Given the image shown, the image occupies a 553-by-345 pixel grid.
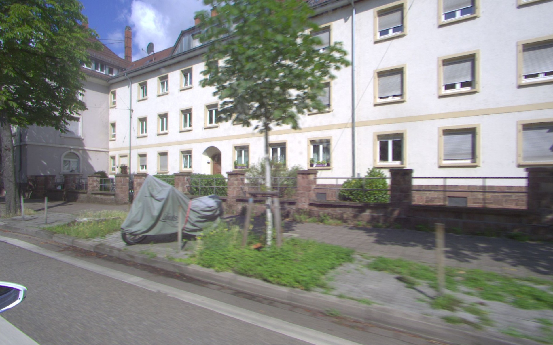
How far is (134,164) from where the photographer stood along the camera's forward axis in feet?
80.9

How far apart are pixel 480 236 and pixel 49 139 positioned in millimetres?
28505

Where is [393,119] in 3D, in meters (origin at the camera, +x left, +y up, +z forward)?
(-5.55, 2.66, 13.44)

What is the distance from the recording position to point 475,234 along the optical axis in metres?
6.75

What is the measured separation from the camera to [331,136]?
49.5ft

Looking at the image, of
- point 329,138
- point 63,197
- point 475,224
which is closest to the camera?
point 475,224

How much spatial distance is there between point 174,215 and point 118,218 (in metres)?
3.10

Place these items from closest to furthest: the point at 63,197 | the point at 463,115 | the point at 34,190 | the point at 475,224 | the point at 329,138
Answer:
the point at 475,224 → the point at 463,115 → the point at 329,138 → the point at 63,197 → the point at 34,190

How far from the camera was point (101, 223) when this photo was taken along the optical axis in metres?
7.70

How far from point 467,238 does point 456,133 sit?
731 centimetres

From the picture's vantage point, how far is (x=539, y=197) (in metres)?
6.17

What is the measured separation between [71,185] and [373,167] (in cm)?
1853

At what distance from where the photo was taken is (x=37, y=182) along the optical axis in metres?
20.7

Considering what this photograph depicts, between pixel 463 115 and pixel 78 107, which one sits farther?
pixel 78 107

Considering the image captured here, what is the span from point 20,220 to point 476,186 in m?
17.8

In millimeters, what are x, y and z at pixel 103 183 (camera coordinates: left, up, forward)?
(9900, -339, 16183)

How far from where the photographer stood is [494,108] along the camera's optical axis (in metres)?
11.4

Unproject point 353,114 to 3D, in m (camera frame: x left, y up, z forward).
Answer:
(-3.91, 3.11, 14.50)

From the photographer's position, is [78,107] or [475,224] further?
[78,107]

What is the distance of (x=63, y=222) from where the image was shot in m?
9.29

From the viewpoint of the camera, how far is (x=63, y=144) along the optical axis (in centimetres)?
2359

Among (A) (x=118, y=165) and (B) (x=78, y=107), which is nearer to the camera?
(B) (x=78, y=107)

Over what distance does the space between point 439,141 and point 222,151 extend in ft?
42.0
